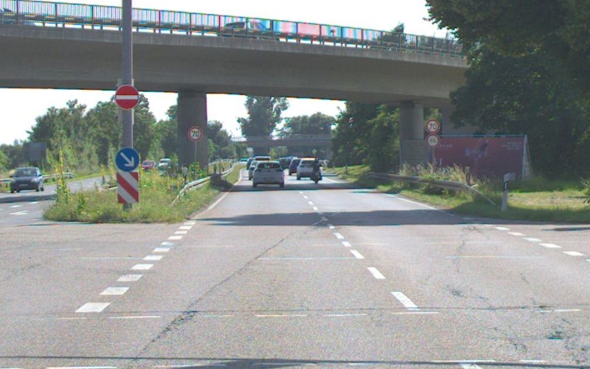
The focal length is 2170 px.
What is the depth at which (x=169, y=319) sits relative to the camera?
20.2m

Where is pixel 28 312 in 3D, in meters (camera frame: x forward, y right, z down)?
(21.00, -2.58, 1.23)

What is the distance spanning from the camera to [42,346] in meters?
17.1

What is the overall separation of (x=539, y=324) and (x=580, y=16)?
43993 mm

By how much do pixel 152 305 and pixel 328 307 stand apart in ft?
5.94

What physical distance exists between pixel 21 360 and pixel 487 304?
7.91 metres

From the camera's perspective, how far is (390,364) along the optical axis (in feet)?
52.5

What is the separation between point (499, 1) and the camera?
61.5 meters

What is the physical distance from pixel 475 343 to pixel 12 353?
3.84 metres

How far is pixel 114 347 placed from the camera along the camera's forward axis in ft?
56.4

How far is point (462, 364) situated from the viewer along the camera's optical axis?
16.0 metres

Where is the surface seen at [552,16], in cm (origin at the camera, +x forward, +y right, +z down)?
(6389, 757, -491)

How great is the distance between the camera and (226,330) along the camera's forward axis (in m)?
18.9

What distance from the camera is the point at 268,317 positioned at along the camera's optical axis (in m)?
20.6

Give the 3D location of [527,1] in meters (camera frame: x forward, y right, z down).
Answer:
(61.66, 6.60, -5.17)

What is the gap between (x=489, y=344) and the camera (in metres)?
17.9
